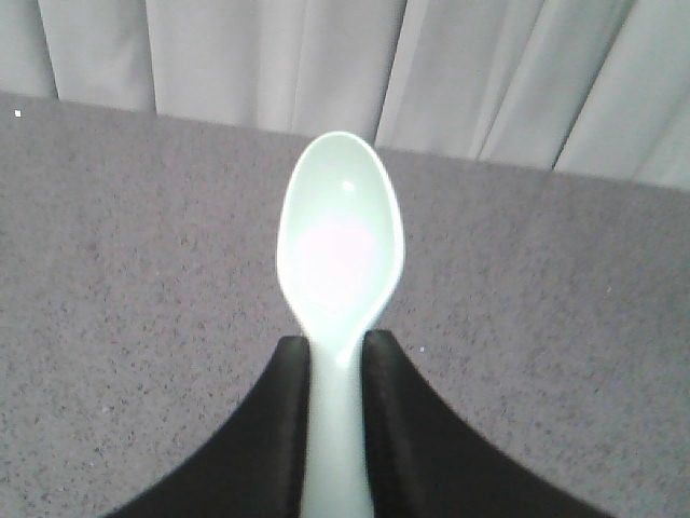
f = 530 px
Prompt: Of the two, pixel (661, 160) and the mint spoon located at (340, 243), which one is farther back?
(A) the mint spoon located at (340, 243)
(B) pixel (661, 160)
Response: (B)

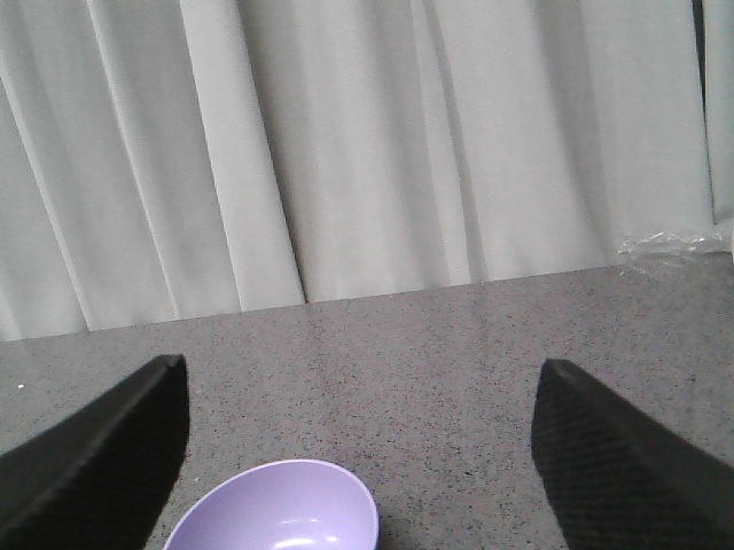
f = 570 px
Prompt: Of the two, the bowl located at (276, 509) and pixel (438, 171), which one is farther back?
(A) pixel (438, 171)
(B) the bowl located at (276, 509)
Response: (A)

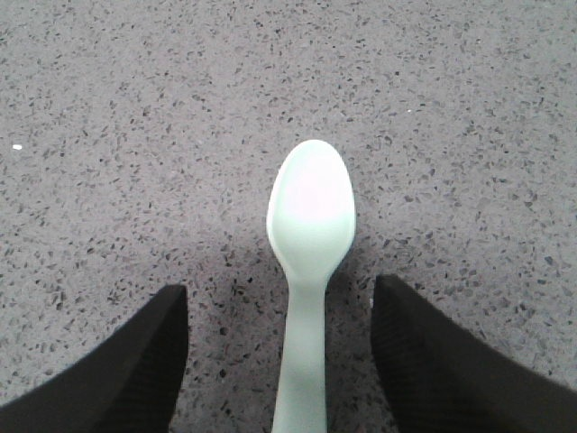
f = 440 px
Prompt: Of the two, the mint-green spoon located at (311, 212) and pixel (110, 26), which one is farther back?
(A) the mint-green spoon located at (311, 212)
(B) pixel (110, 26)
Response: (B)

